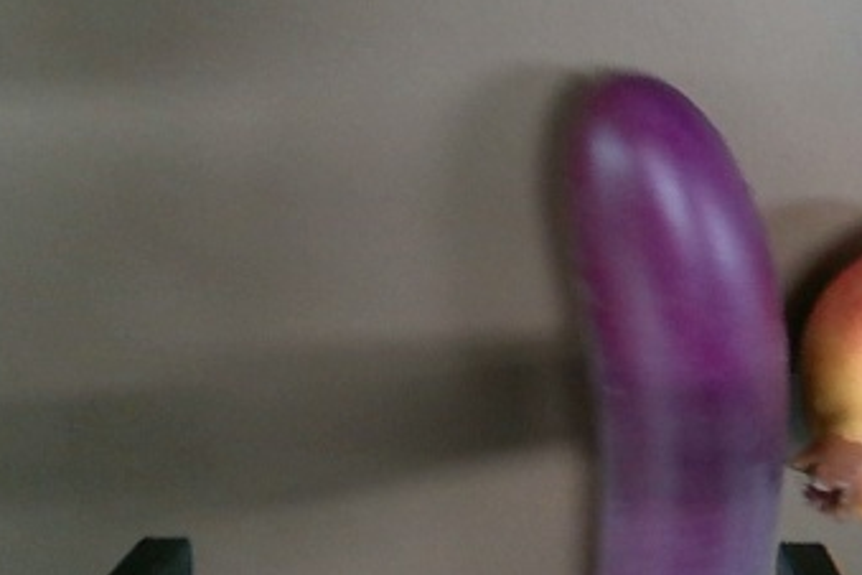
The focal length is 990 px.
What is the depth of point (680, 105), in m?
0.188
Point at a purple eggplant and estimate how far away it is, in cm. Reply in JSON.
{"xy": [670, 242], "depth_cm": 18.5}
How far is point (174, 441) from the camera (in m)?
0.191
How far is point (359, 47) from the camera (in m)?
0.181
